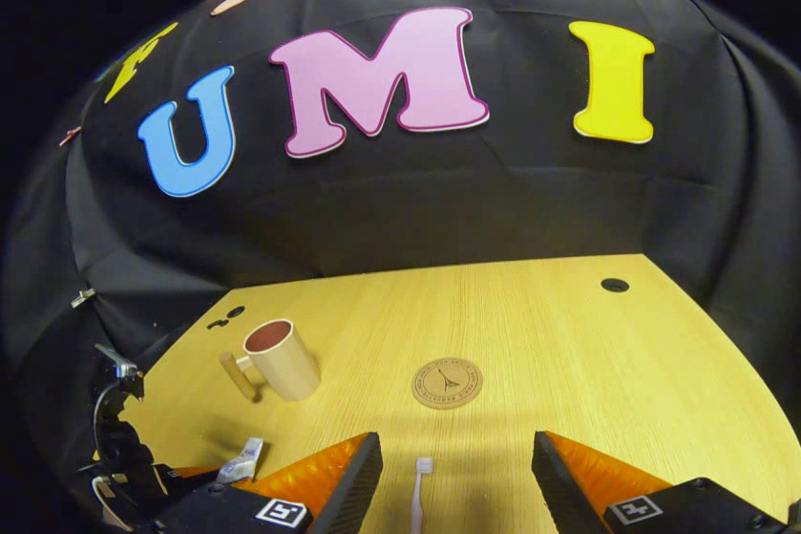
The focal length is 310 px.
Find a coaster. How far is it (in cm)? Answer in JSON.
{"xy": [447, 383], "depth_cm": 36.5}
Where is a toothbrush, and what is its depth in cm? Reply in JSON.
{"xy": [414, 525], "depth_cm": 20.6}
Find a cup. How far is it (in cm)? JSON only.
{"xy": [281, 361], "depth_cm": 32.6}
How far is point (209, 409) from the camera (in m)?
0.34
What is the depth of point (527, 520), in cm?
19.9
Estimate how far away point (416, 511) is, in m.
0.22
